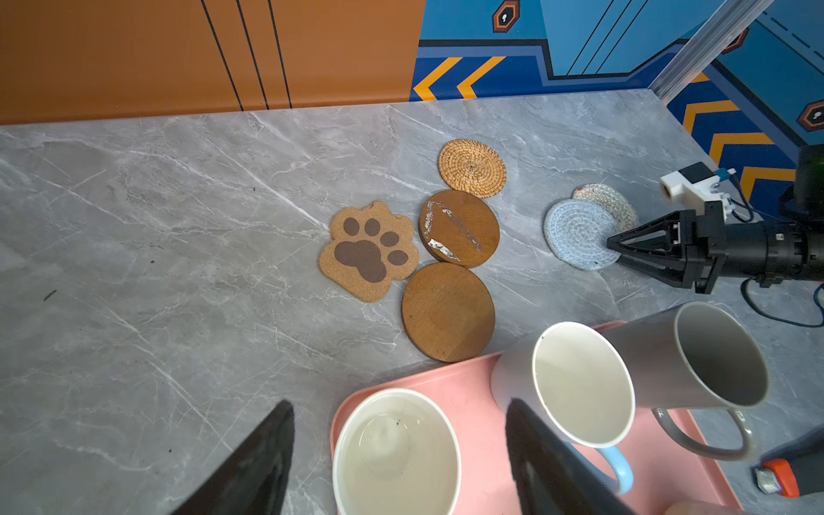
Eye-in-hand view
the plain brown disc coaster seen at x=447, y=308 side-to-side offset	Right: 5.7 centimetres
the tan paw coaster seen at x=370, y=256 left/right of gripper	Left
the tan paw coaster seen at x=370, y=256 z-depth	35.0 centimetres
